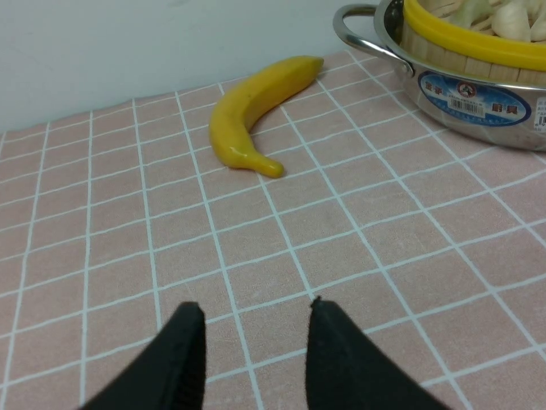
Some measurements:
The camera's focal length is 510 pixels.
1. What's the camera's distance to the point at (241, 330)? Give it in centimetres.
Estimated at 29cm.
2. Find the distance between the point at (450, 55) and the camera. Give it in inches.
Depth: 14in.
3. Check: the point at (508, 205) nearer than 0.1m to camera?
No
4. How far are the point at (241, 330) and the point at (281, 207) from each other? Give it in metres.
It comes to 0.11m.
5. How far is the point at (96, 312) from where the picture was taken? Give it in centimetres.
The depth is 32cm.
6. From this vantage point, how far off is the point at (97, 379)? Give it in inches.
It's about 11in away.
